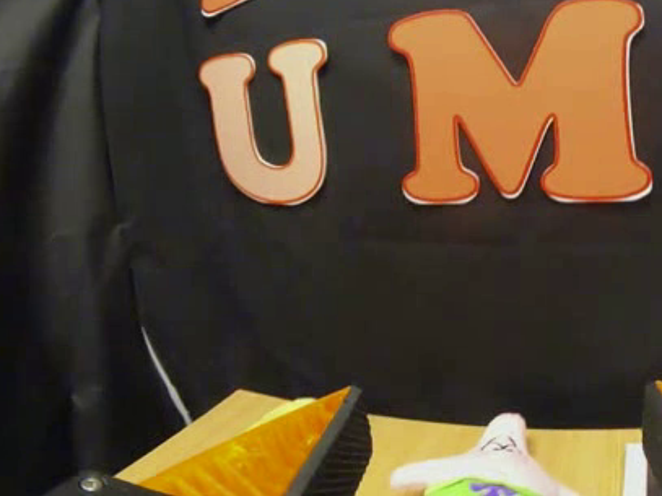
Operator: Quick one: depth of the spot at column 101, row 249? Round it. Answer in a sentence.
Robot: The spot at column 101, row 249 sits about 1.17 m away.
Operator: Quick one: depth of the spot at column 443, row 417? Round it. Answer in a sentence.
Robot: The spot at column 443, row 417 sits about 0.90 m away.
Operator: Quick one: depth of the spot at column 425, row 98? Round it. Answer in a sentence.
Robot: The spot at column 425, row 98 sits about 0.76 m away.
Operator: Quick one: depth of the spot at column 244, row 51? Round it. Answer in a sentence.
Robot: The spot at column 244, row 51 sits about 0.93 m away.
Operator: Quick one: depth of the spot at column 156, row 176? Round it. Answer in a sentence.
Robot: The spot at column 156, row 176 sits about 1.14 m away.
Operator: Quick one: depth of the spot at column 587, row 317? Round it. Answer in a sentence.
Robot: The spot at column 587, row 317 sits about 0.71 m away.
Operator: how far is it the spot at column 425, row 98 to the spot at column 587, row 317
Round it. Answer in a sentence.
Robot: They're about 0.45 m apart.
